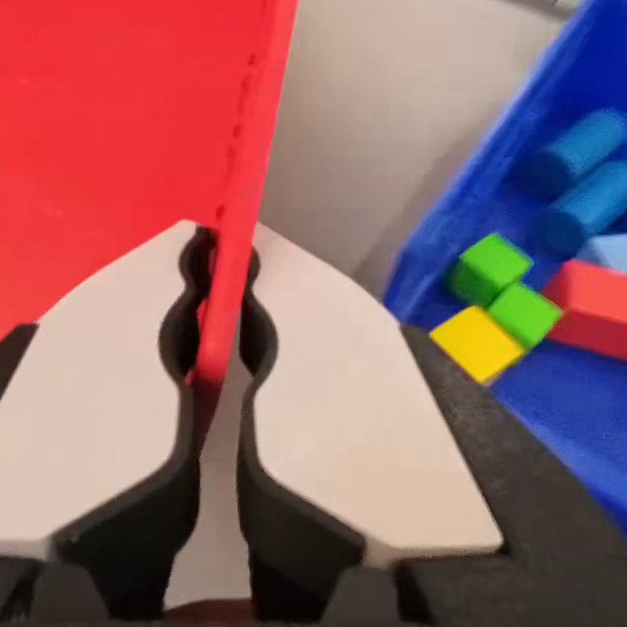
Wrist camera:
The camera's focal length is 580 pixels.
Q1. From where this photo was taken, how far away is the spot at pixel 166,118?
[A] 2.2 centimetres
[B] 22.5 centimetres
[C] 4.8 centimetres
[D] 10.4 centimetres
A1. B

Q2. The spot at pixel 316,415: less than 3.3 centimetres from camera?
[A] No
[B] Yes
A2. A

Q3. what depth is the spot at pixel 4,93 at
[A] 21.7 centimetres
[B] 12.2 centimetres
A3. A

Q4. How far does the spot at pixel 370,548 lie from the point of view of this shot?
[A] 6.7 centimetres
[B] 3.0 centimetres
[C] 4.5 centimetres
A4. A

Q5. Is the spot at pixel 126,617 or is the spot at pixel 58,318 the farther one from the camera?
[A] the spot at pixel 58,318
[B] the spot at pixel 126,617
A5. B

Q6. Depth of the spot at pixel 197,385 from the viewer?
[A] 16.0 centimetres
[B] 23.6 centimetres
[C] 10.8 centimetres
[D] 35.1 centimetres
A6. C

Q7. Based on this photo, what's the distance between the spot at pixel 58,318 and the spot at pixel 166,118?
[A] 9.6 centimetres
[B] 16.0 centimetres
A7. B

